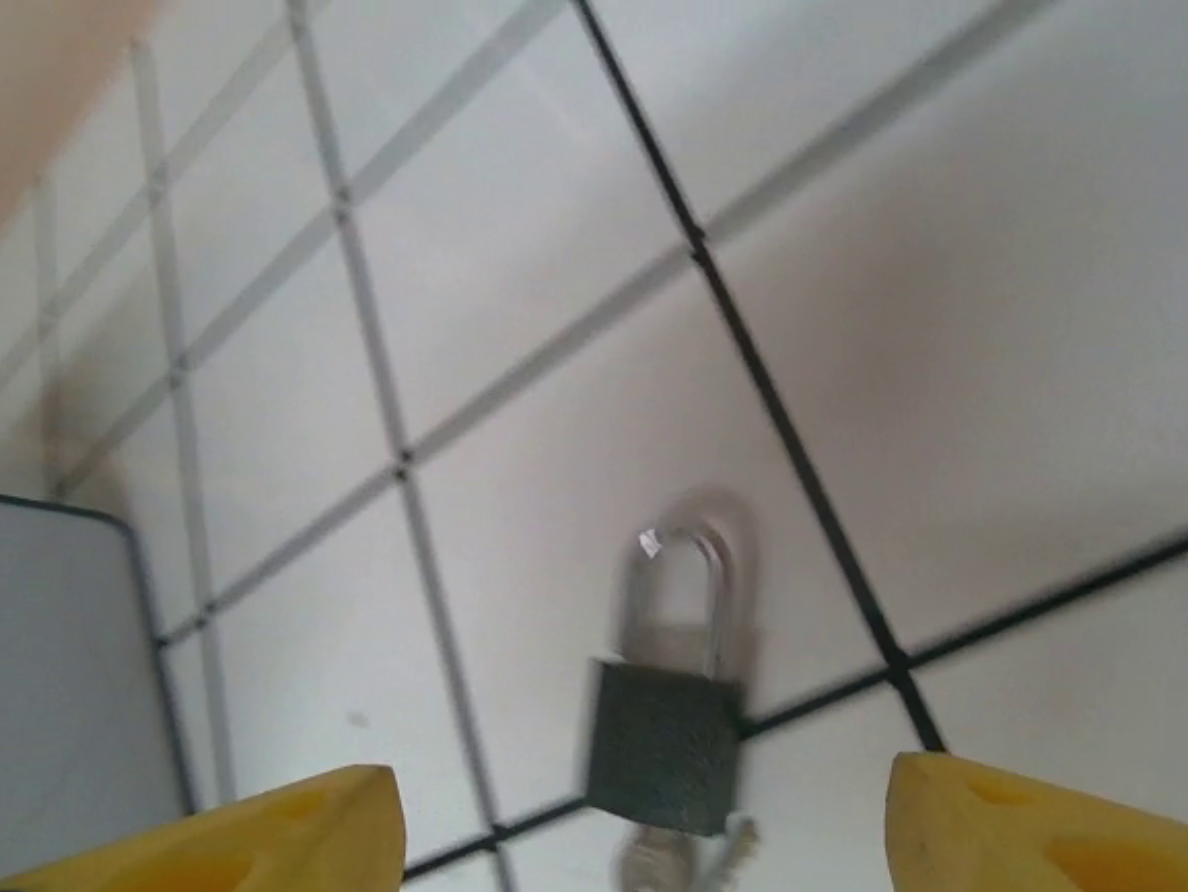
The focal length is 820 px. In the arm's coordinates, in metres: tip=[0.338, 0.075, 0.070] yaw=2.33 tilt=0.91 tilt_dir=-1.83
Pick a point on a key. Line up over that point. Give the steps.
Key: at (655, 866)
Where the gripper would land: (839, 773)
Error right in the picture ≈ -0.039 m
Error up in the picture ≈ -0.018 m
Picture right, in the arm's axes = (cos(yaw), sin(yaw)) = (cos(2.33), sin(2.33)) = (-0.688, 0.725)
Picture up, in the arm's axes = (-sin(yaw), cos(yaw)) = (-0.725, -0.688)
Move = error right * picture right + error up * picture up = -0.039 * (-0.688, 0.725) + (-0.018) * (-0.725, -0.688) = (0.040, -0.016) m
New position = tip + move = (0.338, 0.075) + (0.040, -0.016) = (0.378, 0.059) m
Distance to move = sqrt(0.040^2 + (-0.016)^2) = 0.043 m
Lined up already (within 0.02 m)? 0.043 >= 0.02, so no
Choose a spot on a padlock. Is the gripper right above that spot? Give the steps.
Padlock: at (666, 742)
Where the gripper would land: (839, 773)
Error right in the picture ≈ -0.031 m
Error up in the picture ≈ 0.006 m
Picture right, in the arm's axes = (cos(yaw), sin(yaw)) = (cos(2.33), sin(2.33)) = (-0.688, 0.725)
Picture up, in the arm's axes = (-sin(yaw), cos(yaw)) = (-0.725, -0.688)
Move = error right * picture right + error up * picture up = -0.031 * (-0.688, 0.725) + 0.006 * (-0.725, -0.688) = (0.017, -0.027) m
New position = tip + move = (0.338, 0.075) + (0.017, -0.027) = (0.355, 0.048) m
Distance to move = sqrt(0.017^2 + (-0.027)^2) = 0.032 m
Lined up (within 0.02 m)? 0.032 >= 0.02, so no
